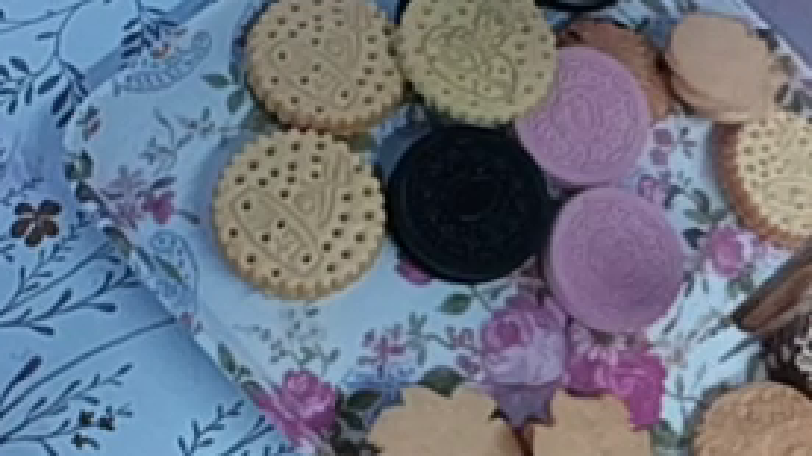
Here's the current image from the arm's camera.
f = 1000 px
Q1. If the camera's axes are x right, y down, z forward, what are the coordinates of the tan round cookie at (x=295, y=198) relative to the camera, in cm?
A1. (-3.4, 0.0, 27.1)

